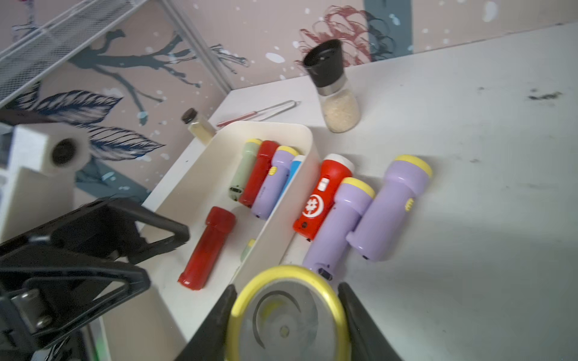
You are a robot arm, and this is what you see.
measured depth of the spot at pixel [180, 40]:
0.675 m
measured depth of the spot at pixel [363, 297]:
0.221 m
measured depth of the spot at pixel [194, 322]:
0.299 m
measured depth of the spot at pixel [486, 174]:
0.230 m
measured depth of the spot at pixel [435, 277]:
0.202 m
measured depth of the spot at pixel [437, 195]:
0.242 m
